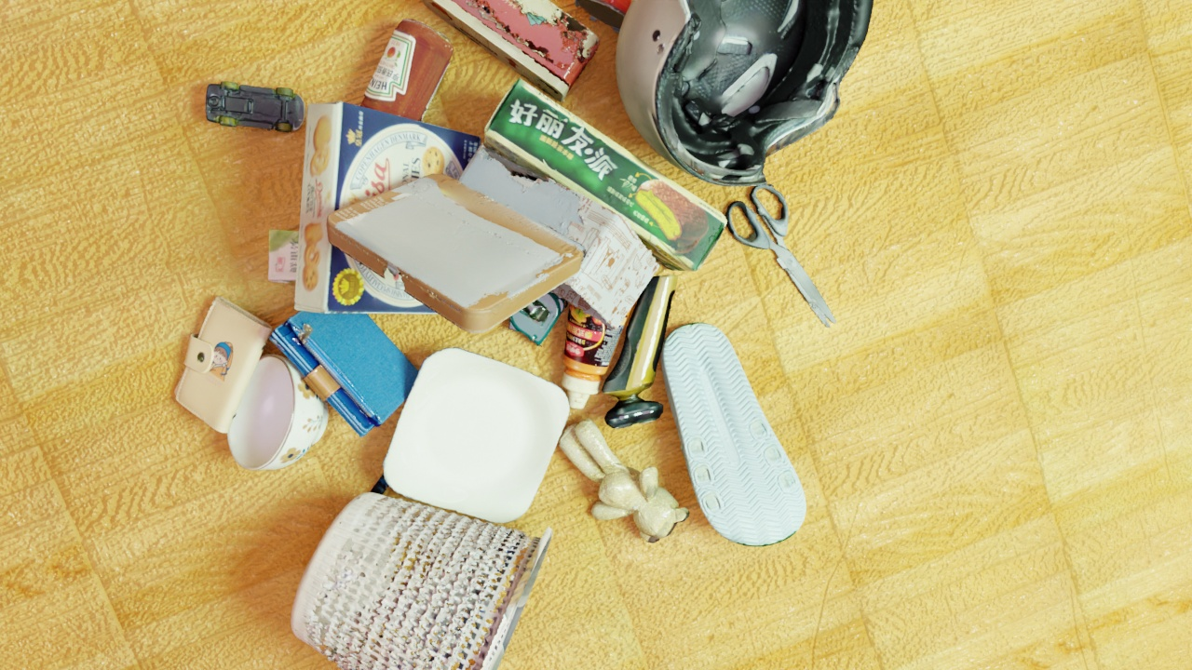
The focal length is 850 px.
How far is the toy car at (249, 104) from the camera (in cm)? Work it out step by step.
Endpoints: (205, 101), (304, 111)
Real size ~ 9.7 cm
Size in pixels = sqrt((304 - 205)**2 + (111 - 101)**2) = 100 px
Distance = focal length * real size / size in pixels = 850 * 9.7 / 100 = 82.5 cm
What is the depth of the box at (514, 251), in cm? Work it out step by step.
Endpoints: (354, 205), (619, 332)
Real size ~ 25.6 cm
Size in pixels = sqrt((619 - 354)**2 + (332 - 205)**2) = 294 px
Distance = focal length * real size / size in pixels = 850 * 25.6 / 294 = 74.0 cm
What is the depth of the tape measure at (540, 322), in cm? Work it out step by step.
Endpoints: (552, 292), (523, 334)
Real size ~ 5.3 cm
Size in pixels = sqrt((552 - 523)**2 + (334 - 292)**2) = 51 px
Distance = focal length * real size / size in pixels = 850 * 5.3 / 51 = 88.3 cm
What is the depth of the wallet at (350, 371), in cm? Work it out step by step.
Endpoints: (298, 312), (391, 415)
Real size ~ 13.7 cm
Size in pixels = sqrt((391 - 298)**2 + (415 - 312)**2) = 139 px
Distance = focal length * real size / size in pixels = 850 * 13.7 / 139 = 83.8 cm
